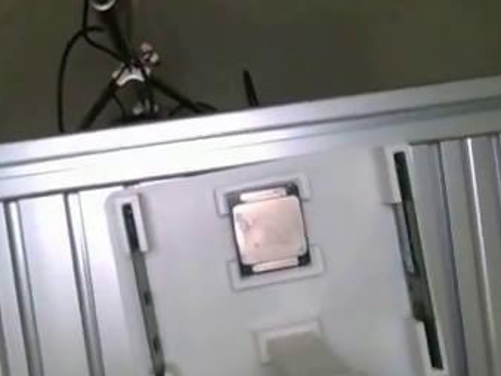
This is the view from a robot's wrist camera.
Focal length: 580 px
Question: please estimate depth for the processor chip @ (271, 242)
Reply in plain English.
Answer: The distance between the lens and the processor chip @ (271, 242) is 359 mm.

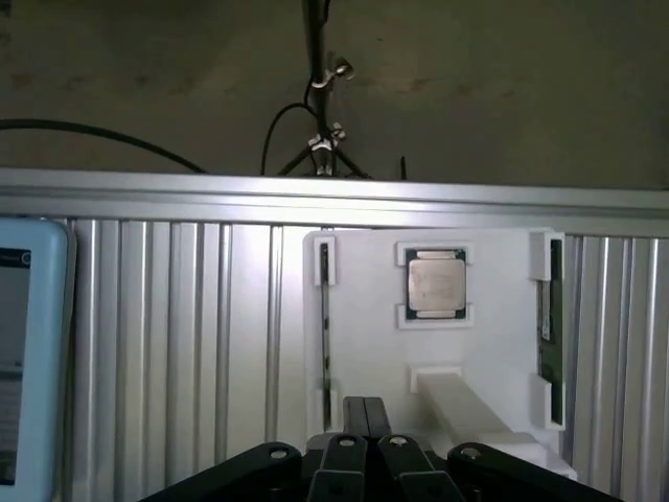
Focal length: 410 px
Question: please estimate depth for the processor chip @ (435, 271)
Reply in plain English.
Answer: The distance between the lens and the processor chip @ (435, 271) is 303 mm.

